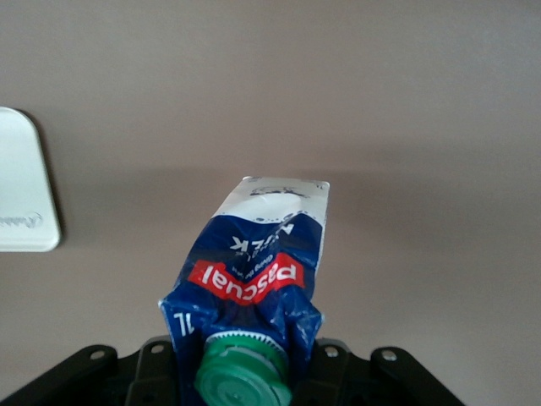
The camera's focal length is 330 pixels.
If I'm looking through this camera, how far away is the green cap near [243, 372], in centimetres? Estimated at 9.6 cm.
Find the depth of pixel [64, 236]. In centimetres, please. Somewhere near 51.9 cm.
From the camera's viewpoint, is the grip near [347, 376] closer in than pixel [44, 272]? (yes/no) yes
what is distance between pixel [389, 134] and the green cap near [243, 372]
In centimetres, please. Roughly 43.3 cm in a straight line.
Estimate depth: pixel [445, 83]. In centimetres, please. Maybe 44.0 cm.
